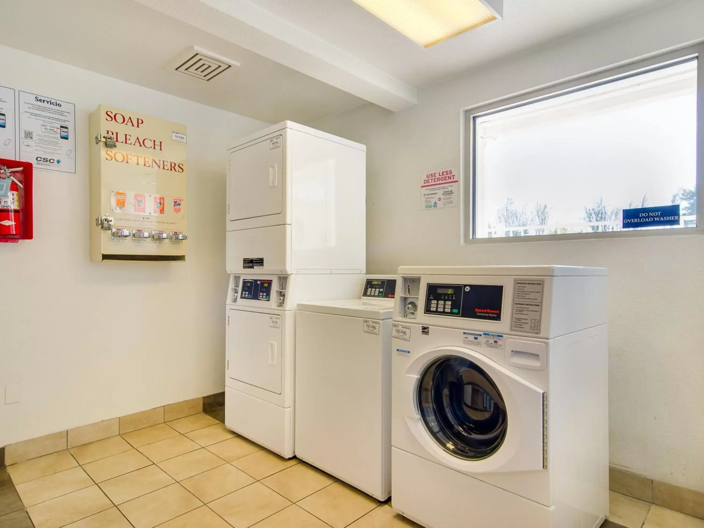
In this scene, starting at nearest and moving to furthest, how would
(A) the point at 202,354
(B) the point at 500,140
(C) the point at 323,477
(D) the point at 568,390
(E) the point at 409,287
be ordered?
(D) the point at 568,390
(E) the point at 409,287
(C) the point at 323,477
(B) the point at 500,140
(A) the point at 202,354

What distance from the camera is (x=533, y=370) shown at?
4.70ft

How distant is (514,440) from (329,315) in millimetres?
1061

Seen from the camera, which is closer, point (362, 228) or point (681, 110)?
point (681, 110)

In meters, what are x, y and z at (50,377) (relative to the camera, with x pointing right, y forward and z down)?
(-1.83, 2.45, 0.69)

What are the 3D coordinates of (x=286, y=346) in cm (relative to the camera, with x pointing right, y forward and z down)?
(-39, 241, 49)

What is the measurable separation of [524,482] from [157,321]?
251 cm

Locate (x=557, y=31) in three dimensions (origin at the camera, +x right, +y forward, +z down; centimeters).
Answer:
(107, 220, -122)

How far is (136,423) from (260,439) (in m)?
0.95

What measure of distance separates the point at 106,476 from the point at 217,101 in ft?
8.49

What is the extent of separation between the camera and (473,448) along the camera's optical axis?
5.37 ft

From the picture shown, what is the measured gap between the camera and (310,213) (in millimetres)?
2558

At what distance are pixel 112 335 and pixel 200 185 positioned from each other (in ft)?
4.14

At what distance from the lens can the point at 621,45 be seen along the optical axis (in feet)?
6.84

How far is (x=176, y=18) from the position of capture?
1.98m

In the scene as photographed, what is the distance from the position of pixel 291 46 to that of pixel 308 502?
2268 mm

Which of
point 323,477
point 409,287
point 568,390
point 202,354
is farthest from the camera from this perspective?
point 202,354

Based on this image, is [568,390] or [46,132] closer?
[568,390]

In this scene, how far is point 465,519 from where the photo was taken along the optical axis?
5.28 feet

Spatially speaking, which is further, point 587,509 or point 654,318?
point 654,318

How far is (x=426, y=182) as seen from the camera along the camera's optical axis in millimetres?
2850

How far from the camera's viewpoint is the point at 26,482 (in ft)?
6.88

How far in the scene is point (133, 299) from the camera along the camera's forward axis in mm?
2810
